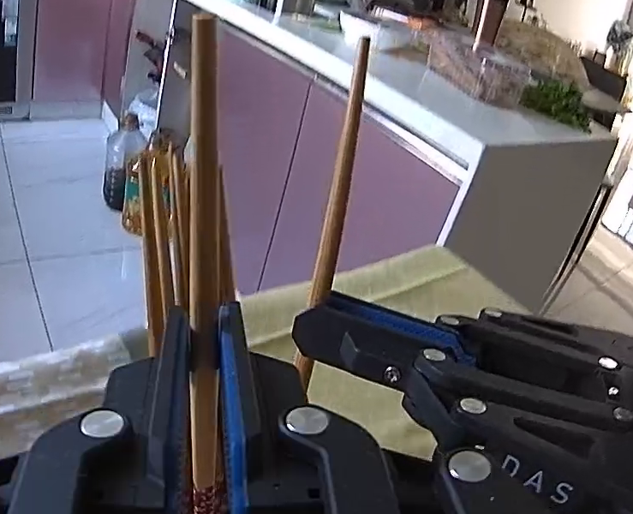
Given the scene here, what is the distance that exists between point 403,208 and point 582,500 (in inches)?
30.89

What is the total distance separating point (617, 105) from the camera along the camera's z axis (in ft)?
7.39

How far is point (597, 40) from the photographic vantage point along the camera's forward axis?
5.25 metres

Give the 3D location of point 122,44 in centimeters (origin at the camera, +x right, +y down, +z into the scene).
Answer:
(-78.5, -87.8, 195.3)

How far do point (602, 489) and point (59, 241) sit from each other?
1.66m

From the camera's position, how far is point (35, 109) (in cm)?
204.5

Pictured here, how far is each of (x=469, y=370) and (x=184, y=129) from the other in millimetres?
1670

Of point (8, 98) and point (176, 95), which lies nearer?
point (176, 95)

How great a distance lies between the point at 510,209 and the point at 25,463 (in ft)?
2.91

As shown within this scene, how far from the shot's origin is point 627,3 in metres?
5.33

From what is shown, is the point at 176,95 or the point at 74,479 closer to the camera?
the point at 74,479

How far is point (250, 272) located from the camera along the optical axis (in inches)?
53.03

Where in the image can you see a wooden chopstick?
(203, 230)

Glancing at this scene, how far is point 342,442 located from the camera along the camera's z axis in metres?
0.08

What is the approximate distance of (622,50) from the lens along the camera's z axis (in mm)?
5360

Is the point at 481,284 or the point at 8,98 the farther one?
the point at 8,98

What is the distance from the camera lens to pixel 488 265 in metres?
0.93

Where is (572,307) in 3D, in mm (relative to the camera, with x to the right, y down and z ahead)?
(1481, 322, 2768)
